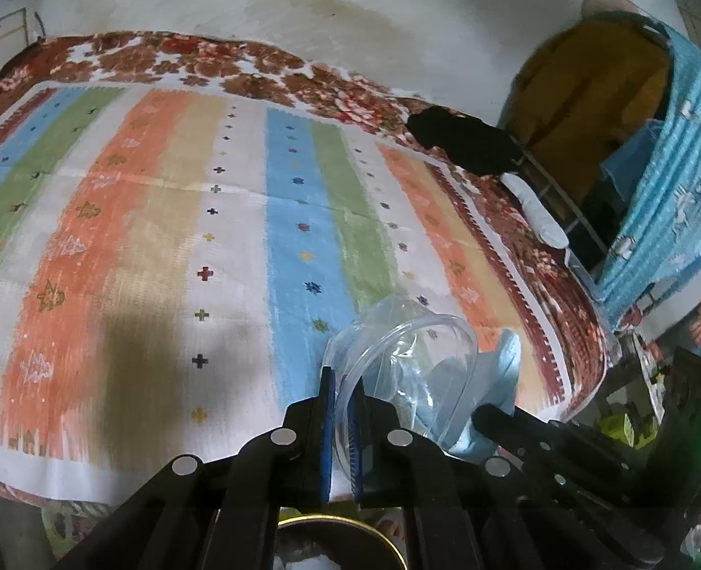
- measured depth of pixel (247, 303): 35.5 cm
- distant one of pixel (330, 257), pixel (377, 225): Pixel (377, 225)
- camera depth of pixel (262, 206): 47.0 cm
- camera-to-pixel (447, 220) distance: 74.2 cm
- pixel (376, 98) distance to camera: 101.9 cm
